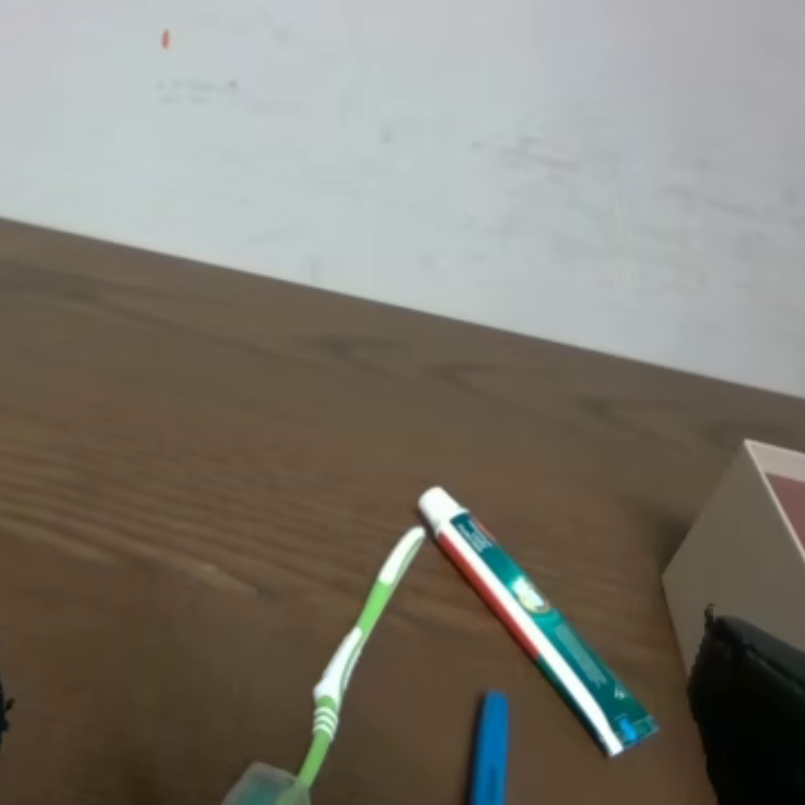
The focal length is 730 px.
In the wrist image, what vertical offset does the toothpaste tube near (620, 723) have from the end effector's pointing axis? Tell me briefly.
The toothpaste tube is 6.7 inches down.
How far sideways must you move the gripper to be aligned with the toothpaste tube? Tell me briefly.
4.5 inches to the right, roughly.
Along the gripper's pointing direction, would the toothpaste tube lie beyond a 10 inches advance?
no
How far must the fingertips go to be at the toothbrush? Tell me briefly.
That's about 7.8 inches.
